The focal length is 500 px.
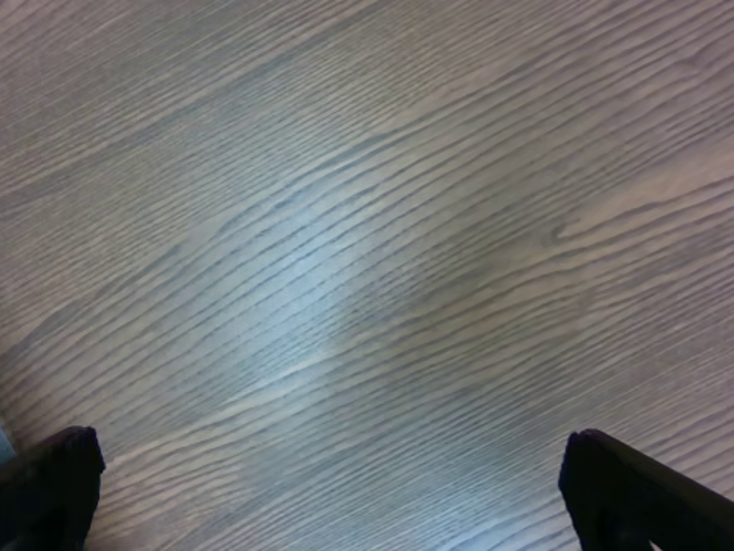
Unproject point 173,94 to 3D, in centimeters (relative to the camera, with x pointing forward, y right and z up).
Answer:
(35.6, -14.3, 13.4)

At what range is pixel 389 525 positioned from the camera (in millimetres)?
364

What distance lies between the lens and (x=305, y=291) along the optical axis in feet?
1.182

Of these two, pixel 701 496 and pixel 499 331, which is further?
pixel 499 331

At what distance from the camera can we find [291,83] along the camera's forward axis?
1.171ft

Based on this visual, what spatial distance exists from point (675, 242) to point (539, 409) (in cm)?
15.1

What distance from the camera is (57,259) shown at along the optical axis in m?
0.358

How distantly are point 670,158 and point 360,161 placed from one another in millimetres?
217

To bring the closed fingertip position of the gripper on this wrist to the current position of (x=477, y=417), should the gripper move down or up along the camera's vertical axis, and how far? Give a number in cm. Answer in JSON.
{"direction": "down", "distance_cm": 6.7}

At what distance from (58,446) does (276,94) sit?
32.2cm

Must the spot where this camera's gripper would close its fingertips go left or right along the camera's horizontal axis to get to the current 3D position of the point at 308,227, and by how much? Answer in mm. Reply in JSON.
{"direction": "left", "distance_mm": 36}

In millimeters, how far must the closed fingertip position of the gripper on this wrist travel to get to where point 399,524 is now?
309

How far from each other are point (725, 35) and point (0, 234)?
545mm

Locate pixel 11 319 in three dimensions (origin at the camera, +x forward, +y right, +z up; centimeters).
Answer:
(35.8, -27.2, -3.3)

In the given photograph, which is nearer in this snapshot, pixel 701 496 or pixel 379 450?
pixel 701 496

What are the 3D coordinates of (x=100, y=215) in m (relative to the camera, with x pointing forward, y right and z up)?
(0.357, -0.200, 0.045)

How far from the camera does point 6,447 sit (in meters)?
0.352

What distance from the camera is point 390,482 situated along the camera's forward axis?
0.364 meters

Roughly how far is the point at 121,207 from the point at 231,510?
0.790 ft

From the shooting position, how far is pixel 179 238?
358 millimetres

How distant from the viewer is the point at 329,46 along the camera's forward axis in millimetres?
357

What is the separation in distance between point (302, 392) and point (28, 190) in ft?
0.846

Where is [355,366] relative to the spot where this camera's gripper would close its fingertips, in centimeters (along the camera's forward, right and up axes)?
(26.7, -0.2, -3.2)

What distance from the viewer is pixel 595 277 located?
362mm
